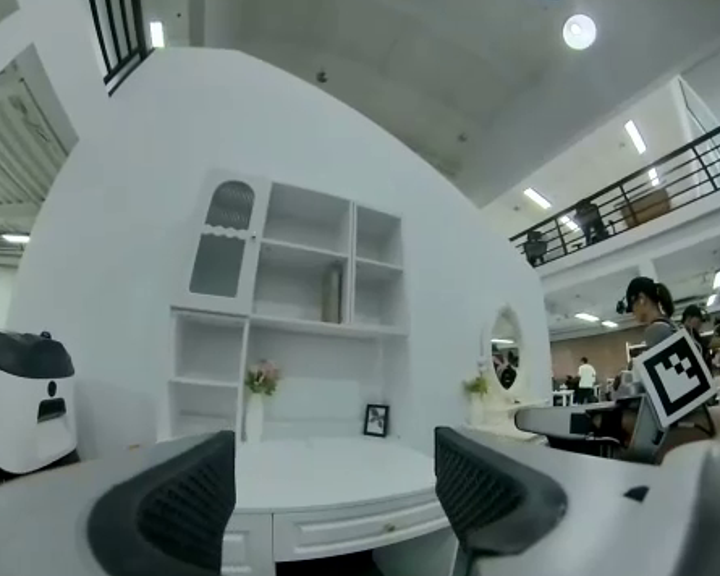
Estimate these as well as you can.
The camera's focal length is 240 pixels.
i need the depth for point (321, 306)
A. 8.9 ft
B. 4.0 ft
C. 6.0 ft

B

So how far is point (321, 306) from point (537, 170)?
A. 13.1 ft
B. 20.2 ft

B

I need to know which is nearer the camera, point (405, 432) or point (256, 160).
A. point (256, 160)
B. point (405, 432)

B

